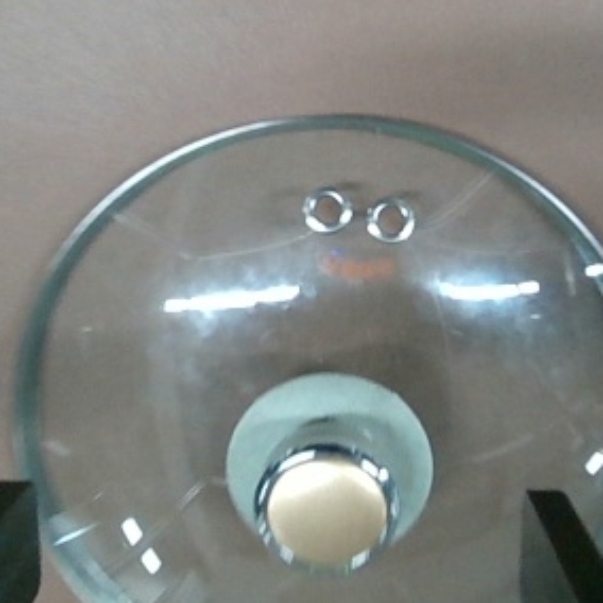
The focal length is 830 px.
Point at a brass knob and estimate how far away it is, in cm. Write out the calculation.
Location: (328, 506)
Edges: (262, 494), (387, 528)
Span in pixels = sqrt((387 - 262)**2 + (528 - 494)**2) = 130 px
Real span ~ 4.1 cm
Depth = focal length * real span / span in pixels = 830 * 4.1 / 130 = 26.2 cm
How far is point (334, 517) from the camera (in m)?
0.256
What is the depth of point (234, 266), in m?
0.297
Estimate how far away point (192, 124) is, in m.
0.288
